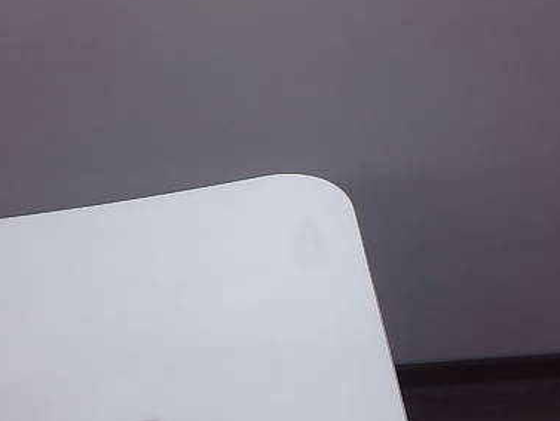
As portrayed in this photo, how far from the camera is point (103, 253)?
0.440 meters

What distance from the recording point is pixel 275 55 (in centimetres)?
74.2

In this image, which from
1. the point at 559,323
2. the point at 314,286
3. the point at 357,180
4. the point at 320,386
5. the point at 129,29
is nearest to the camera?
the point at 320,386

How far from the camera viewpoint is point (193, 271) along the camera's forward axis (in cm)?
42.3

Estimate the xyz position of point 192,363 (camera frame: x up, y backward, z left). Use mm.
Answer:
(-82, -367, 47)

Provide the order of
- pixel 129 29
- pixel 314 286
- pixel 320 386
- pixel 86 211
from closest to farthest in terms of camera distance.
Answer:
1. pixel 320 386
2. pixel 314 286
3. pixel 86 211
4. pixel 129 29

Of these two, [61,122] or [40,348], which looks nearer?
[40,348]

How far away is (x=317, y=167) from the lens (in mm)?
844

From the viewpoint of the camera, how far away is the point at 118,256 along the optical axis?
1.436ft

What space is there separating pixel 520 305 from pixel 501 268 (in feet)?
0.325

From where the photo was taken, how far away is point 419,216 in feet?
2.975

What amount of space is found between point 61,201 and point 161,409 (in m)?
0.573

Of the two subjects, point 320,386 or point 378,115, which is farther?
point 378,115

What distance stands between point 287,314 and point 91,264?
134mm

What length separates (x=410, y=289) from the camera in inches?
39.57

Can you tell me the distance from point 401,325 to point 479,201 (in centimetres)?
26.6

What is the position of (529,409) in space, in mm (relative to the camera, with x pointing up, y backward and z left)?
(-325, -1115, -409)

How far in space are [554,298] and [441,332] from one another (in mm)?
178

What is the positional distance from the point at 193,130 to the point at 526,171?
42.5 centimetres

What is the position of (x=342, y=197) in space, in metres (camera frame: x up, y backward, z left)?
(0.009, -0.473, -0.044)

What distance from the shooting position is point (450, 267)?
38.38 inches

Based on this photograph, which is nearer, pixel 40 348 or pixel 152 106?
pixel 40 348

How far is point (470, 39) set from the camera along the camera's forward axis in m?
0.738
